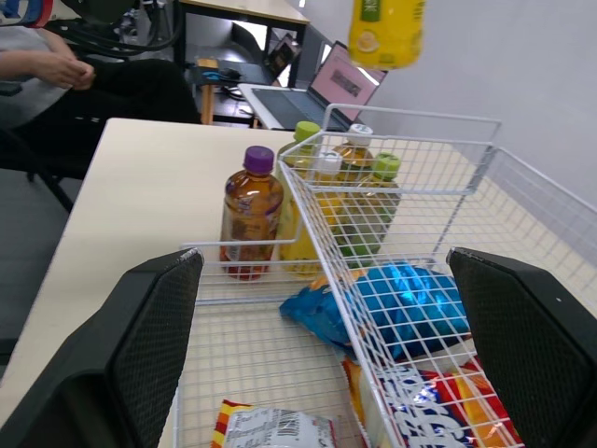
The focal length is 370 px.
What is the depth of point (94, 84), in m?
1.080
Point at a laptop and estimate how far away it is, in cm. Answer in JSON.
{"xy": [342, 83], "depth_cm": 122.2}
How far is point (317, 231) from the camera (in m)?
0.240
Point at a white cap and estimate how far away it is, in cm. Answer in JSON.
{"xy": [328, 162], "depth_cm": 35.3}
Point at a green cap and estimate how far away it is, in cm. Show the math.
Location: (386, 163)
Endpoints: (374, 161), (397, 170)
Size in the image = sqrt((397 - 374)^2 + (170 - 161)^2) = 25 px
Real size: about 2.6 cm
Distance from the camera = focal length * real size / size in the image = 370 * 2.6 / 25 = 38.5 cm
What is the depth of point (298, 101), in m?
1.266
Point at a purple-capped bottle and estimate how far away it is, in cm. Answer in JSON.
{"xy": [254, 198], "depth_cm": 35.9}
